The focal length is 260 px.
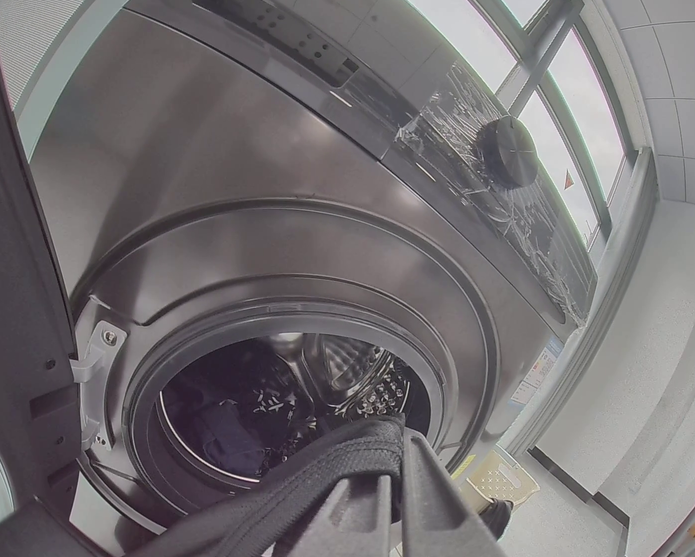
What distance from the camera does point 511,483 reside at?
0.630 meters

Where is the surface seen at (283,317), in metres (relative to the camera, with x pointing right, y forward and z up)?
(-0.044, 0.176, -0.026)

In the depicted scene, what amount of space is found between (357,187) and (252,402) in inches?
20.24

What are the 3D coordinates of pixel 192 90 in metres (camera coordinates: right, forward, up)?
(-0.094, 0.124, 0.109)

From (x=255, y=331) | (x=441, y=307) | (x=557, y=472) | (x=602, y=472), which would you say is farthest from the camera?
(x=557, y=472)

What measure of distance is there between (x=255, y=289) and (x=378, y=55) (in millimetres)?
170

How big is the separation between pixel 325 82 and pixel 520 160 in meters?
0.156

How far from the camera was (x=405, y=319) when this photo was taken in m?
0.212

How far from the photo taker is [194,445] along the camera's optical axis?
28.7 centimetres

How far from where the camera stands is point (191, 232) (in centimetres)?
15.2

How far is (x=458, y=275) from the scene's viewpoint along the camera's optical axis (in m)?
0.208

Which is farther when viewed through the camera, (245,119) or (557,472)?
(557,472)

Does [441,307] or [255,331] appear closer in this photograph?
[255,331]

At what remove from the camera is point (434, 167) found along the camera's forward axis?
0.168 m

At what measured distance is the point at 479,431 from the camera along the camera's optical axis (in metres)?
0.286

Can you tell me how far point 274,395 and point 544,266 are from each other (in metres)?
0.567

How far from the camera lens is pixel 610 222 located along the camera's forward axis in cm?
145.0
